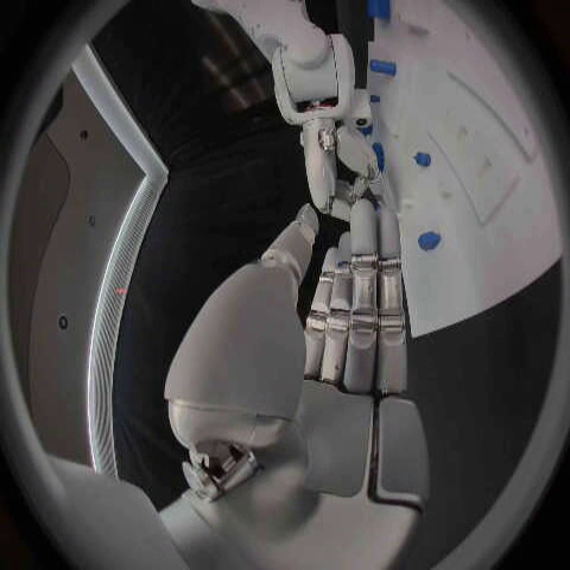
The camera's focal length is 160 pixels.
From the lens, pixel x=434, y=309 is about 15.7 centimeters away.
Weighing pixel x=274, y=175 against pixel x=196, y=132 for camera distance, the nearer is pixel x=274, y=175.
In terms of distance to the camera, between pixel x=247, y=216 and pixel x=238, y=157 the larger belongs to pixel x=238, y=157.
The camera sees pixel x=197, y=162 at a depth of 119.7 centimeters.
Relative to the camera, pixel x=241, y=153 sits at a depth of 106.5 centimeters.
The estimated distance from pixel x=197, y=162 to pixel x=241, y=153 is 50.2 centimeters.
